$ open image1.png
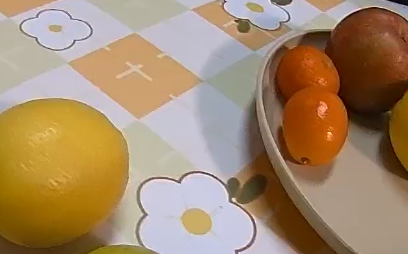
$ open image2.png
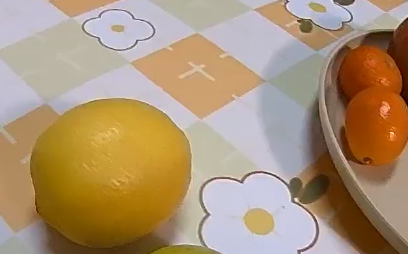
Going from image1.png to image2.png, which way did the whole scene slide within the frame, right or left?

right

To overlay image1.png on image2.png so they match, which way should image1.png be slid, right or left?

right

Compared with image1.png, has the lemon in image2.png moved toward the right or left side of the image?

right

